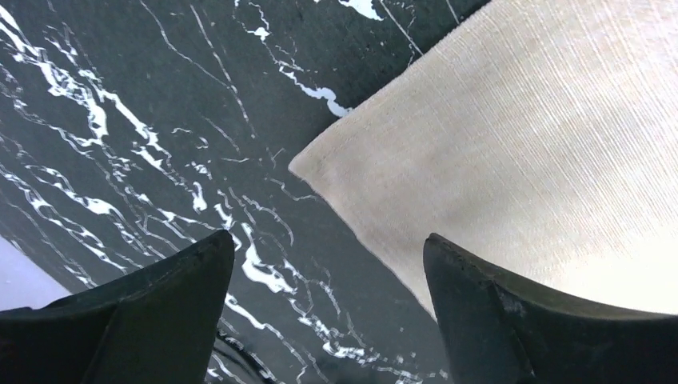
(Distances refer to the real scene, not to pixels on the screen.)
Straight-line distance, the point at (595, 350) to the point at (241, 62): 154 mm.
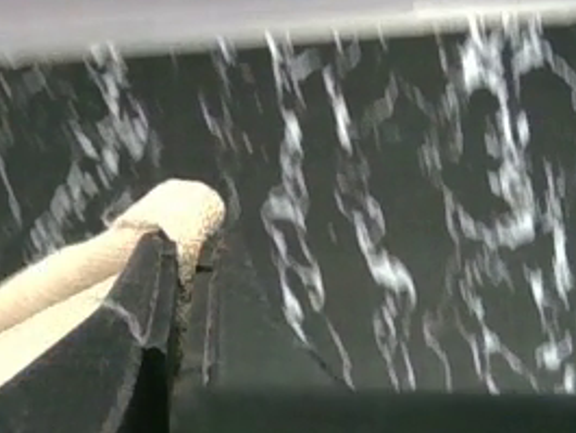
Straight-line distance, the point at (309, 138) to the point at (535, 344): 191 mm.
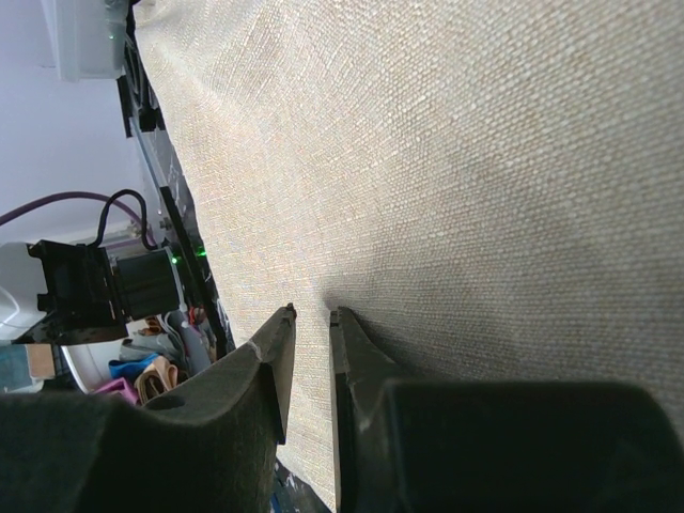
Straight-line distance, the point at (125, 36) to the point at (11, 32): 237 mm.
